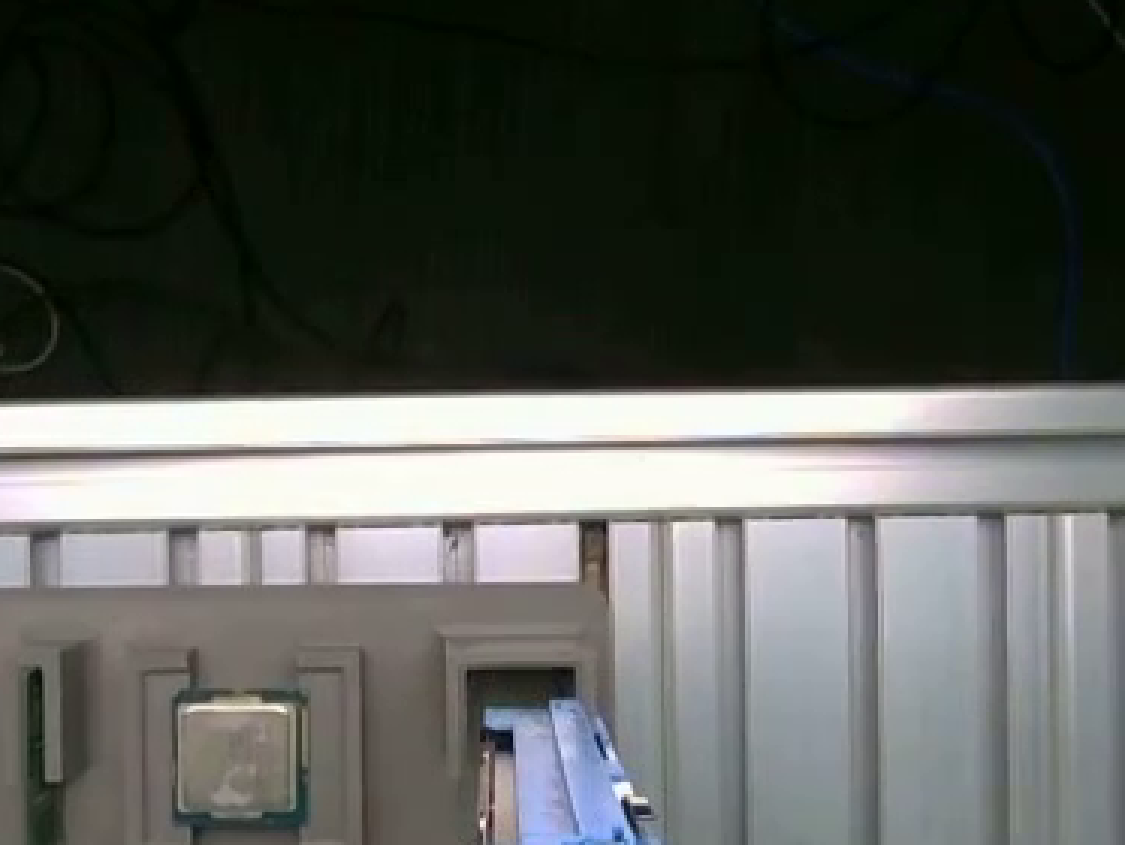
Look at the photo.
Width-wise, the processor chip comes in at 0.035 m.
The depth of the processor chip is 0.325 m.
